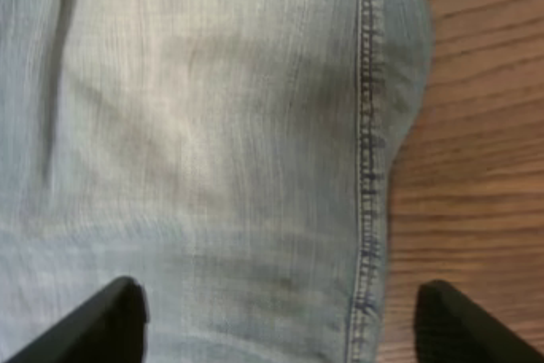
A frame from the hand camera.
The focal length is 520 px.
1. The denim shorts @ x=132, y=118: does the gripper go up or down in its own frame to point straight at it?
Down
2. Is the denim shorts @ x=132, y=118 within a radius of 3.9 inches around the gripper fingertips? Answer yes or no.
No
